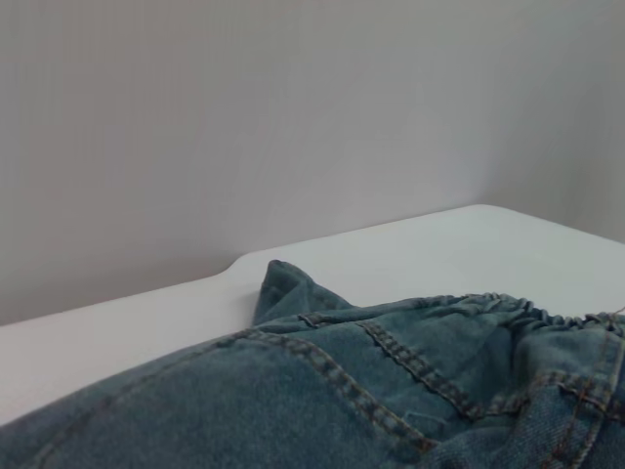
depth of the surface at (73, 352)
Report lengths in centimetres.

33.6 centimeters

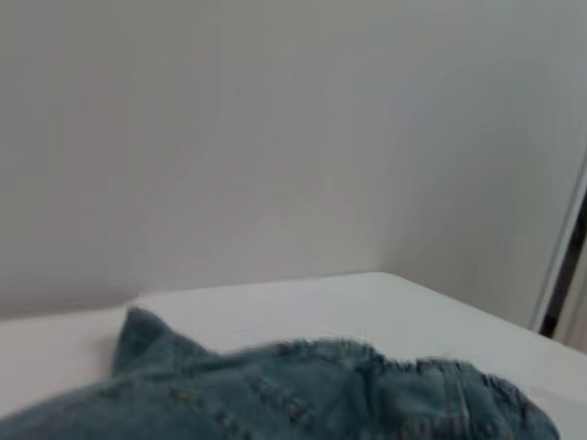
depth of the table seen at (365, 297)
Report lengths in centimetres.

64.0 centimeters

